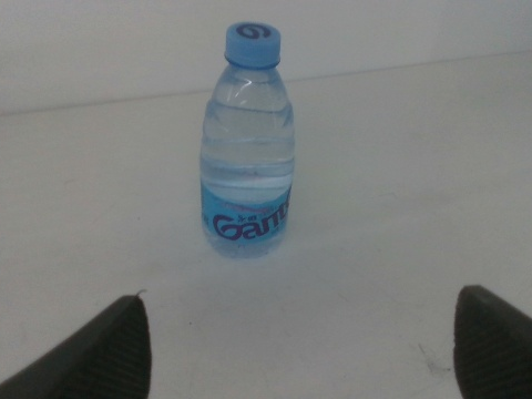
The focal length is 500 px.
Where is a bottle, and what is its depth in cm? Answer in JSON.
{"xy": [248, 128], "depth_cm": 30.1}
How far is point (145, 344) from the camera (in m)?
0.11
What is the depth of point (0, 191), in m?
0.41
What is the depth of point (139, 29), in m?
0.48
